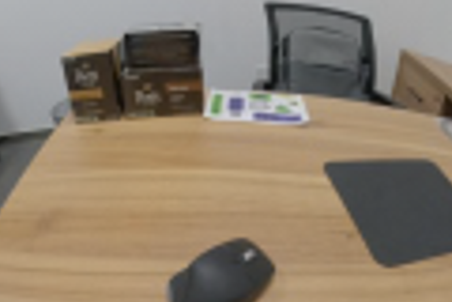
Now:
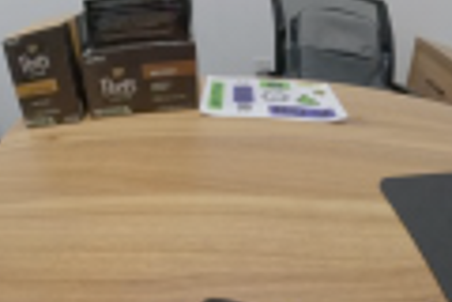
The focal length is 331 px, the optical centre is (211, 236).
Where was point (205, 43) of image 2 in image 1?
[211, 52]
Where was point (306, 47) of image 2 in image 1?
[295, 62]
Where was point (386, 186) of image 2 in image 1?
[328, 168]
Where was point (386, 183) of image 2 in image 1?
[328, 166]
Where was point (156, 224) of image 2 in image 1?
[174, 185]
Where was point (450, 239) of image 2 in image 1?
[371, 201]
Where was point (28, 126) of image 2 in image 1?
[77, 121]
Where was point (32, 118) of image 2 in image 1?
[81, 116]
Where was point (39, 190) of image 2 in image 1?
[94, 165]
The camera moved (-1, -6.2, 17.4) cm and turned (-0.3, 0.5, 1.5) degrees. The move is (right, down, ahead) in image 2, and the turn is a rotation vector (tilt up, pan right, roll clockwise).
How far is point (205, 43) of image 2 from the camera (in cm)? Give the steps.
Match in image 1: (211, 52)
Lens distortion: too large to triangulate
Estimated depth ≈ 141.0 cm
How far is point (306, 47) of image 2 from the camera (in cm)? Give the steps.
Match in image 1: (295, 62)
Lens distortion: too large to triangulate
Estimated depth ≈ 75.2 cm
